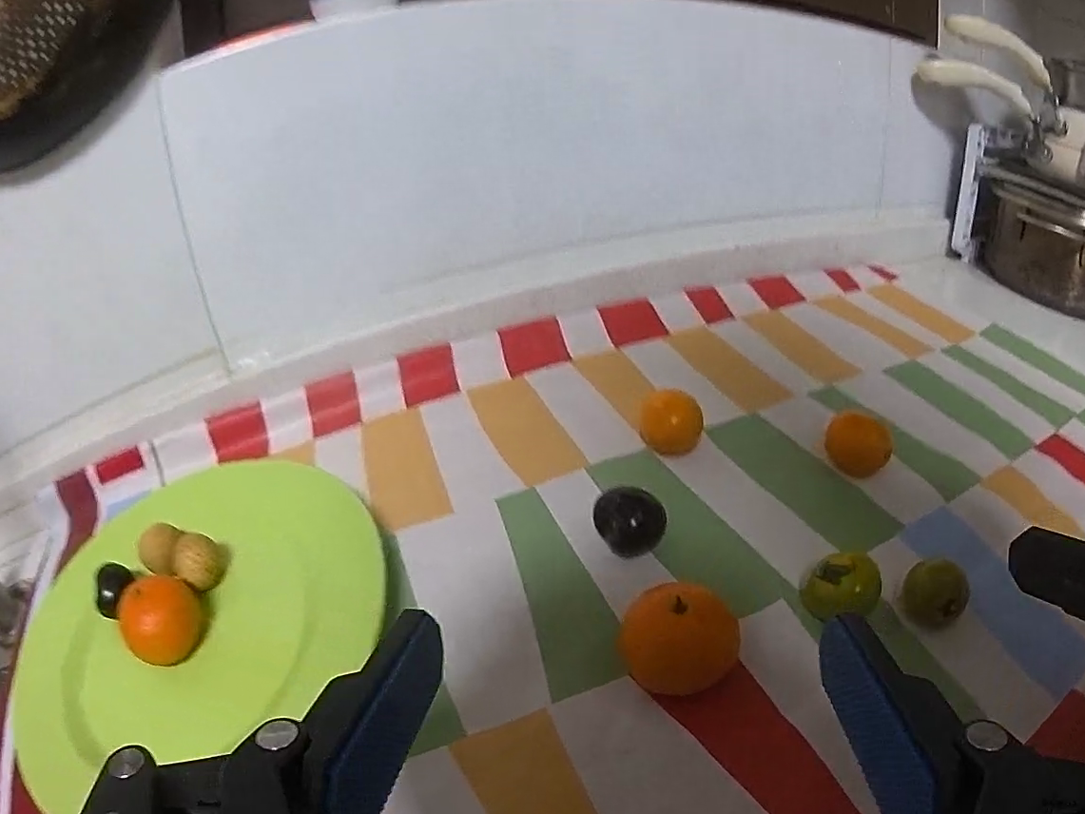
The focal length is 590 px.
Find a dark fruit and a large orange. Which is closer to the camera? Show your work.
Dark fruit: pixel (629, 514), depth ≈ 23.5 cm
Large orange: pixel (676, 639), depth ≈ 17.7 cm
Compare the depths: 17.7 < 23.5
Closer: large orange
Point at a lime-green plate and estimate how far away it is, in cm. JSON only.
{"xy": [296, 613], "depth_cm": 21.0}
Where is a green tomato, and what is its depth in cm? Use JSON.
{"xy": [840, 583], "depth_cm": 19.9}
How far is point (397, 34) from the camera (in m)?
0.25
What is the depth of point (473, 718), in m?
0.18
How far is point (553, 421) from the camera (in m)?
0.33
